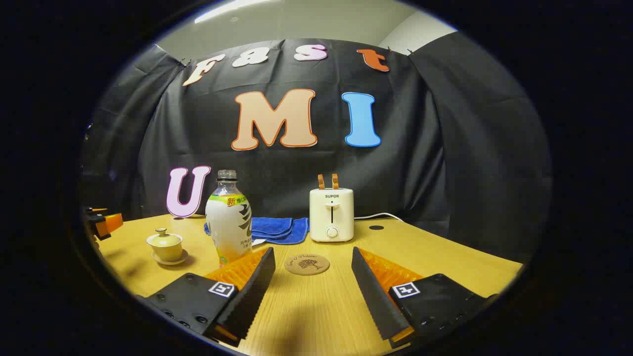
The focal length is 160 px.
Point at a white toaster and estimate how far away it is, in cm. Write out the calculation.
Position in the image: (331, 214)
Opposite edges: (309, 215), (353, 215)
Size in pixels = 353 − 309 = 44 px
Real size ≈ 12.0 cm
Depth = focal length × real size / size in pixels = 160 × 12.0 / 44 = 43.6 cm
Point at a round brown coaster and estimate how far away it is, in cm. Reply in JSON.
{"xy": [307, 263], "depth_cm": 28.6}
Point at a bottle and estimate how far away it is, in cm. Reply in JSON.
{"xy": [228, 218], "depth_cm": 15.8}
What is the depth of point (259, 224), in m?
0.49
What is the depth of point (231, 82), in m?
0.57
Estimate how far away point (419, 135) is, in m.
0.60
